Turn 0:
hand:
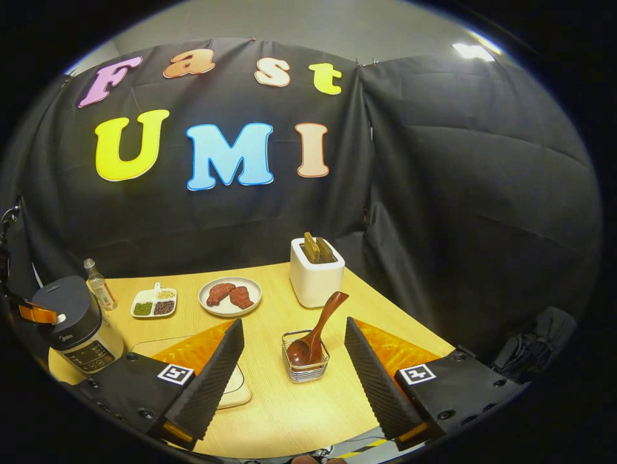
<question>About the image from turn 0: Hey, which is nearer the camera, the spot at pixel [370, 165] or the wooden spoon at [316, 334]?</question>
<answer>the wooden spoon at [316, 334]</answer>
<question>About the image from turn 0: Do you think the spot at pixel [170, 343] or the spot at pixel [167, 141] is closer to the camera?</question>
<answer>the spot at pixel [170, 343]</answer>
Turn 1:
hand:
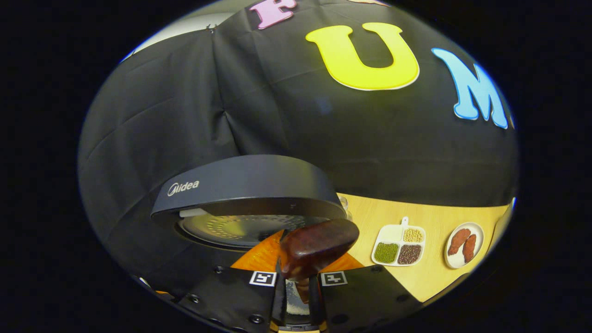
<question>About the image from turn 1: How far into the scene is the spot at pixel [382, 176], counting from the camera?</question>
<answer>~47.4 centimeters</answer>
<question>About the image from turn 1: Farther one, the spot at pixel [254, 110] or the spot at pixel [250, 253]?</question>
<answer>the spot at pixel [254, 110]</answer>
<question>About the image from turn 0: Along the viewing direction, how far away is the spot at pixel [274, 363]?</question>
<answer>~35.9 centimeters</answer>
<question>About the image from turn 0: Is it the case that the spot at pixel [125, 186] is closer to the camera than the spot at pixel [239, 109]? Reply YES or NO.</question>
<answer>YES</answer>
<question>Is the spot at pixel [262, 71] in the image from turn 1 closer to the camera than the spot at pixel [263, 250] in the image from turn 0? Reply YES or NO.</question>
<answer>YES</answer>
